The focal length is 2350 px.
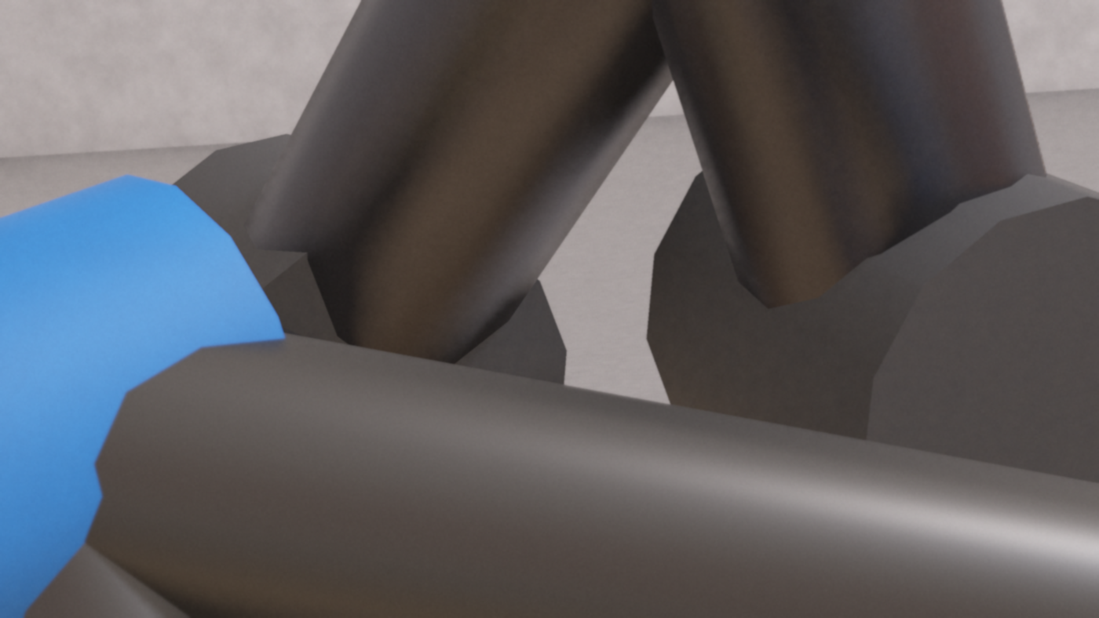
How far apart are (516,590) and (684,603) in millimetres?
25

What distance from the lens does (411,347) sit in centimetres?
60.6

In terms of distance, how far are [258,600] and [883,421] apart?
0.583 feet

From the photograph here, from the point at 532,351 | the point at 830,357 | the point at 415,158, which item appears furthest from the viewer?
the point at 532,351

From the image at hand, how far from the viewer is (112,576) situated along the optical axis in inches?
14.14

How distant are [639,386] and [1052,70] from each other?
1358 millimetres

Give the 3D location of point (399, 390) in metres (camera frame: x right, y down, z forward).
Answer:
(-0.023, 0.013, 0.367)

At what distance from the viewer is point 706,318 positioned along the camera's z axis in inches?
22.01

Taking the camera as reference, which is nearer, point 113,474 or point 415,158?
point 113,474

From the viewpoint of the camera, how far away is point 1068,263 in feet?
1.65

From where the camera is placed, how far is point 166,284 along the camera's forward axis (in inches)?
14.61

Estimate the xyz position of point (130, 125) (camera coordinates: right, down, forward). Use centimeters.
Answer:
(-82.1, -36.1, 461.6)

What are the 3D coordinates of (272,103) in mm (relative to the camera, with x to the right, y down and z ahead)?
(-533, -394, 4522)

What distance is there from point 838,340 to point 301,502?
18.1 centimetres

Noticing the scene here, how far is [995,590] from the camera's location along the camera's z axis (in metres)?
0.36

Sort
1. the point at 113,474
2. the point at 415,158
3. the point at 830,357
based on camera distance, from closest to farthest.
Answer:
the point at 113,474 < the point at 830,357 < the point at 415,158

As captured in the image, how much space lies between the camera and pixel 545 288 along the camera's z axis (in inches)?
139.17

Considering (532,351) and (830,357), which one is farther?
(532,351)

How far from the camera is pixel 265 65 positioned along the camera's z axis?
14.748 ft

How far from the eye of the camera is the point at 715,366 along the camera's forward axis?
55.6 centimetres

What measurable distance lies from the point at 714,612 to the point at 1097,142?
359.0 cm

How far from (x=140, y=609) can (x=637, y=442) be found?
0.264 feet
